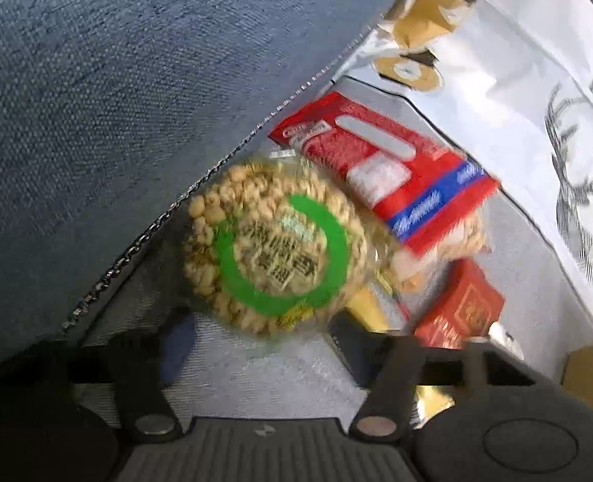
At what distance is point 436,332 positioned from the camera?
0.198 meters

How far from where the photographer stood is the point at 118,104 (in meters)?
0.064

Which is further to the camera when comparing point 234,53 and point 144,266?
point 144,266

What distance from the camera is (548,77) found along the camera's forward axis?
0.309 meters

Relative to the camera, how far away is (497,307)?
0.227m

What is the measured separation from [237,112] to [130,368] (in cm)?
8.9

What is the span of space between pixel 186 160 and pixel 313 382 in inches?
4.73

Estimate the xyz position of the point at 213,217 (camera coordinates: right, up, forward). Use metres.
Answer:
(-0.033, 0.009, 0.147)

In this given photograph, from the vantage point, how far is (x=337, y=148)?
0.637ft

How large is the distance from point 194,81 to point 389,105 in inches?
8.54

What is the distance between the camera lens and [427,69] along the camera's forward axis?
297mm

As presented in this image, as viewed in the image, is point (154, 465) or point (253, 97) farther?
point (253, 97)

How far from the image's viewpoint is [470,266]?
224mm

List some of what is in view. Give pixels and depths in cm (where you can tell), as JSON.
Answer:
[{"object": "blue cushion", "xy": [76, 63], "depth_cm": 5.1}, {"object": "green ring", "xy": [274, 250]}]

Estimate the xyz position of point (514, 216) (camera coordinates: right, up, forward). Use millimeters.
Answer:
(177, 17, 268)

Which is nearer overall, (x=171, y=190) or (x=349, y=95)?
(x=171, y=190)

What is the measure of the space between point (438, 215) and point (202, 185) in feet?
0.344

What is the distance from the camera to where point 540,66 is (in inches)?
12.06
